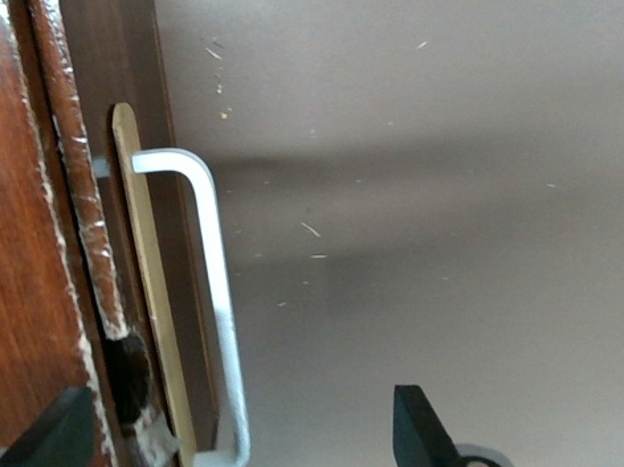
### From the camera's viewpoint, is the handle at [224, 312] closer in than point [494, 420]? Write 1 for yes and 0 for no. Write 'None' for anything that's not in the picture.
1

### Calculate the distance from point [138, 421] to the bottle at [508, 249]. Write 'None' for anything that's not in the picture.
None

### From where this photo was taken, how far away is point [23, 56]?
141 mm

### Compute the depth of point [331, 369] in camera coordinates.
428 mm

